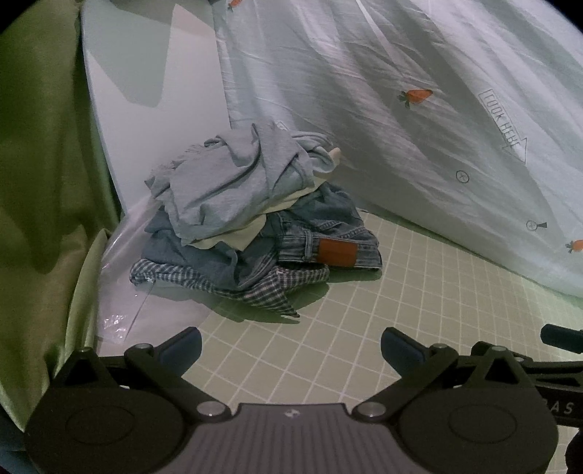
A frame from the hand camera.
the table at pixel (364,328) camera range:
37.5 centimeters.
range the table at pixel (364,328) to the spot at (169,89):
59.7 centimeters.
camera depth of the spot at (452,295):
43.1 centimeters.
